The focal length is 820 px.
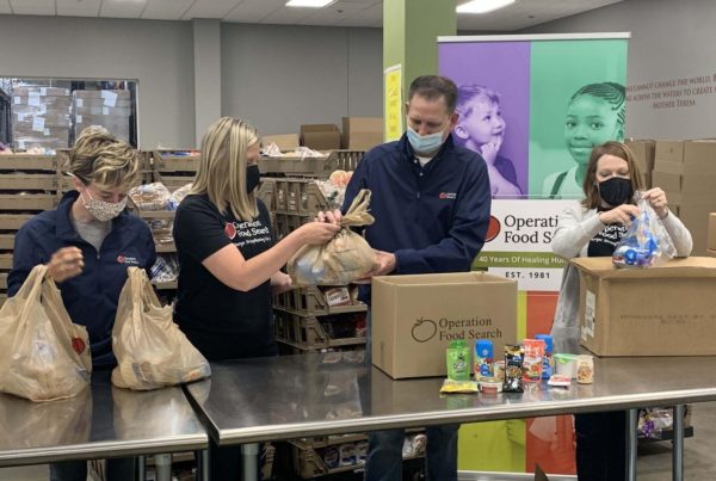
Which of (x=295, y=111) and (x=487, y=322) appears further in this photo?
(x=295, y=111)

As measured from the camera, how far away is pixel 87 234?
232 centimetres

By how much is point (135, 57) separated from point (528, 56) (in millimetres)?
8516

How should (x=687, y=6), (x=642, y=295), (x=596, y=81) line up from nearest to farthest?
(x=642, y=295) → (x=596, y=81) → (x=687, y=6)

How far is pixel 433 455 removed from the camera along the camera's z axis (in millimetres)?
2586

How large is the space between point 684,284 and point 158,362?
5.13 ft

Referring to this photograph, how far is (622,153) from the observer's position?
2.78 meters

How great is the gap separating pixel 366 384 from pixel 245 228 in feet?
1.97

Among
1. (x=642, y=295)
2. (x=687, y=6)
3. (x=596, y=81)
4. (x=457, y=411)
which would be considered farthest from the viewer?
(x=687, y=6)

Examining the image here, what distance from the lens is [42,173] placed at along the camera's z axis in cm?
659

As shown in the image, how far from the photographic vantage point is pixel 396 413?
6.55 feet

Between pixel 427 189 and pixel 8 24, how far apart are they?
942cm

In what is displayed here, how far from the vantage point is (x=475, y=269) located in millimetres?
3570

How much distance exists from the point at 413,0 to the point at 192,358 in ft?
7.54

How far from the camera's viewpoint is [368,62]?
12.0m

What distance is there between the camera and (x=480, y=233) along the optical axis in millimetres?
2609

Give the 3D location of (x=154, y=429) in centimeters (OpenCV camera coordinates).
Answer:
(-47, 43, 188)

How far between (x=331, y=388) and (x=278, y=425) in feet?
1.16

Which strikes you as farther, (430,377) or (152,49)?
(152,49)

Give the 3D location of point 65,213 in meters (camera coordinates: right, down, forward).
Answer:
(-0.82, -0.08, 2.29)

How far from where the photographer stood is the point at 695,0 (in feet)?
29.4

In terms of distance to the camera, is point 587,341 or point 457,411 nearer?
point 457,411

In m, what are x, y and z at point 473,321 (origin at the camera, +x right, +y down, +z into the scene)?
(0.32, 0.23, 2.28)
